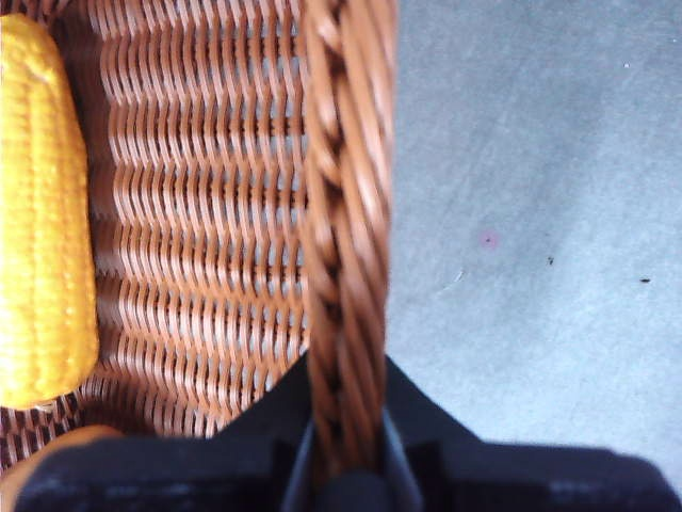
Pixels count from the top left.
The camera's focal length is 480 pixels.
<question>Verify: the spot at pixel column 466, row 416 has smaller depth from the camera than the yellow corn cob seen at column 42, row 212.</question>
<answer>nope</answer>
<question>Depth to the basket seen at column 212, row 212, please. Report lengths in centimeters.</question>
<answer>18.8 cm</answer>
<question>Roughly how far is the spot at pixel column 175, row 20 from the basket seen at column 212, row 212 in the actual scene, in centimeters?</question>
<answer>7.6 cm</answer>
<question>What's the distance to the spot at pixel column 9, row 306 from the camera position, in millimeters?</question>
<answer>185 mm</answer>
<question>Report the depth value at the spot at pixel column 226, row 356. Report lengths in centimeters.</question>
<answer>19.1 cm</answer>
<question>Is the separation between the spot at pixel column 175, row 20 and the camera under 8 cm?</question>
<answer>nope</answer>
